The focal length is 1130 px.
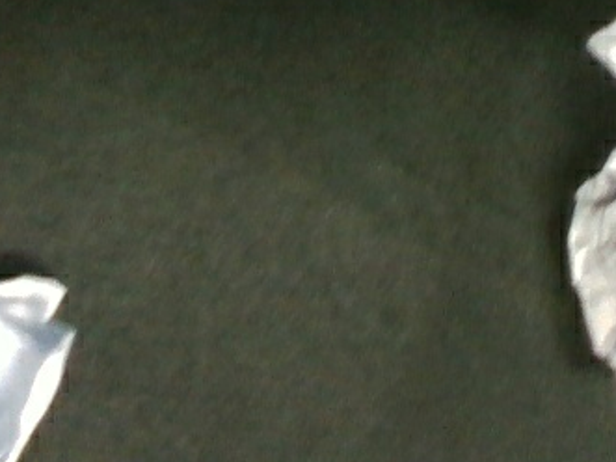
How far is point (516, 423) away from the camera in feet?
0.68

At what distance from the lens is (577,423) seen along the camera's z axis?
0.678ft

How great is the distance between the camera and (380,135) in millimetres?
206

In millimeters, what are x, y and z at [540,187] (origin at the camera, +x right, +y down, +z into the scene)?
(42, -8, 204)

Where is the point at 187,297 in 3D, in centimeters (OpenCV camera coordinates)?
(-2.2, 1.2, 21.1)

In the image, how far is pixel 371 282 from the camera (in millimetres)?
208

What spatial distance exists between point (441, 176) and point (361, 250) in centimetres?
2.0

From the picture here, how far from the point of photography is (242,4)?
0.21m

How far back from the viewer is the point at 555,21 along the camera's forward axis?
7.94 inches

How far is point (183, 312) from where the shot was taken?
211mm

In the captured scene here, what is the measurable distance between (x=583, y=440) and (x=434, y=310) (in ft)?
0.12

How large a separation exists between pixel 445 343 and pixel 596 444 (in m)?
0.03

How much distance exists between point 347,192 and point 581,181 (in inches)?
1.68

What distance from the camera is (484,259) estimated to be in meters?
0.21

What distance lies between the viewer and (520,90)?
0.20 m

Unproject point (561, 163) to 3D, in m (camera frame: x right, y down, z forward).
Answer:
(0.046, -0.012, 0.203)

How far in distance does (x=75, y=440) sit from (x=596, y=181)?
106mm

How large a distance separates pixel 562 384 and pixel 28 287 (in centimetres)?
9.7
